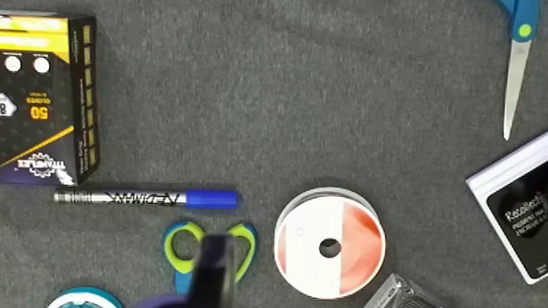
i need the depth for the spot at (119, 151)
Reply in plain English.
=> Approximately 55.9 centimeters.
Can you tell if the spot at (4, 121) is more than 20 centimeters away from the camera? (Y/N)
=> Y
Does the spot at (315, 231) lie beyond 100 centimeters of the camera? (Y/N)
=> N
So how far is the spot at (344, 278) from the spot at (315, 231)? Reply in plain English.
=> Around 5.5 centimeters, point to point.
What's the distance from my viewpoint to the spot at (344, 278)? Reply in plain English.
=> Roughly 56.4 centimeters.
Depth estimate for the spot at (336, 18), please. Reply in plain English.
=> 52.3 centimeters, roughly.
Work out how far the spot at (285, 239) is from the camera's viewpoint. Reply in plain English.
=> 55.2 centimeters.
